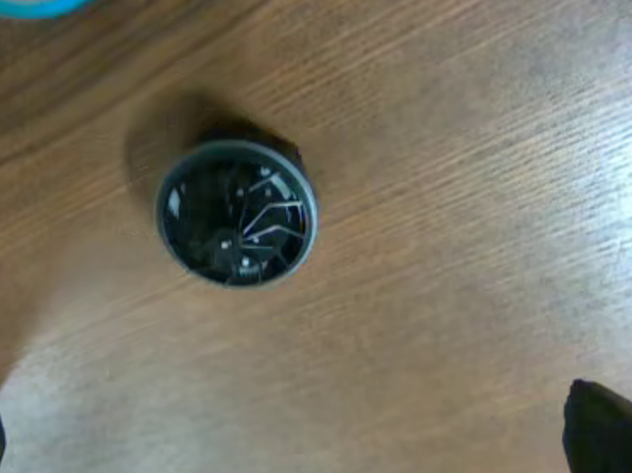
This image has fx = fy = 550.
camera-to-spot at (x=597, y=349) distance: 22.2 cm.
the spot at (x=150, y=455) distance from lens: 26.2 cm.
est. distance the spot at (x=178, y=21) to the spot at (x=411, y=80): 7.6 cm.
the spot at (x=619, y=50) z distance from camera: 17.0 cm.
measured depth of the spot at (x=178, y=21): 16.9 cm.
shallower of the spot at (x=365, y=91) and the spot at (x=474, y=371): The spot at (x=365, y=91).
the spot at (x=411, y=80) depth from viewpoint: 17.6 cm.
